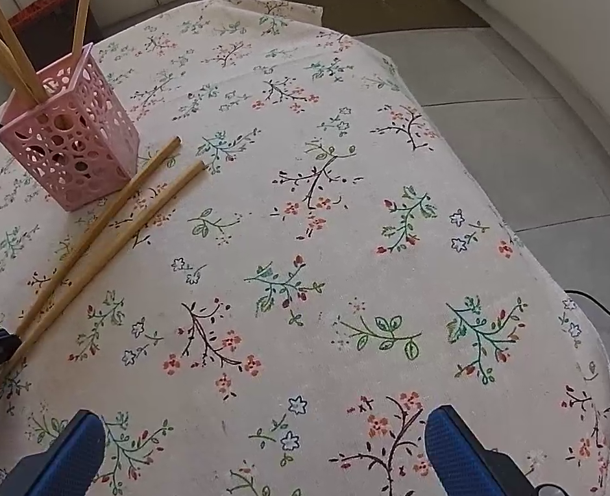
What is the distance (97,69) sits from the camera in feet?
0.84

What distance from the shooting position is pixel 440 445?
97mm

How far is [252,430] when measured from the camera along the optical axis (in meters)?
0.18

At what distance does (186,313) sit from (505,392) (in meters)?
0.18

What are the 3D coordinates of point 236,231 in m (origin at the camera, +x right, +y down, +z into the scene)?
(-0.043, -0.011, 0.249)

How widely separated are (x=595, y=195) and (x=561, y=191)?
74mm

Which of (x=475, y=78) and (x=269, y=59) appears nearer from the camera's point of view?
(x=269, y=59)

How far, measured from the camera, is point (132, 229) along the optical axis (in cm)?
26.0

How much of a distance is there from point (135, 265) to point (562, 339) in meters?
0.26

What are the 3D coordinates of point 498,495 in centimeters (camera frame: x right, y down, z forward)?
(4.3, 5.0, 6.5)

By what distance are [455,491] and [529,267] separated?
0.16 meters

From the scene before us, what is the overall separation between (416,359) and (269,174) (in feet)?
0.51

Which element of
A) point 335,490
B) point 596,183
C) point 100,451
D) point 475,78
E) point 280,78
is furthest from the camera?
point 475,78

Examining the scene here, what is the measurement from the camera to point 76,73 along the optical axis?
0.714 ft

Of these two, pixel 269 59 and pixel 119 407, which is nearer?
pixel 119 407

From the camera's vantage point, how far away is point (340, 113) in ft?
0.98

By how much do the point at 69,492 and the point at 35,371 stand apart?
0.19m

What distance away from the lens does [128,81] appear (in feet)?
1.26

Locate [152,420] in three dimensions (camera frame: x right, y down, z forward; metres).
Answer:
(-0.081, 0.091, 0.188)

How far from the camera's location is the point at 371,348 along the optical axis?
19.7cm

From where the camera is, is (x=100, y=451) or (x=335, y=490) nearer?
(x=100, y=451)

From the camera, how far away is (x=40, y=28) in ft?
2.29

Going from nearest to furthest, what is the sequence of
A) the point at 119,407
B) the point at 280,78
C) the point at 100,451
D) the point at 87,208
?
the point at 100,451, the point at 119,407, the point at 87,208, the point at 280,78
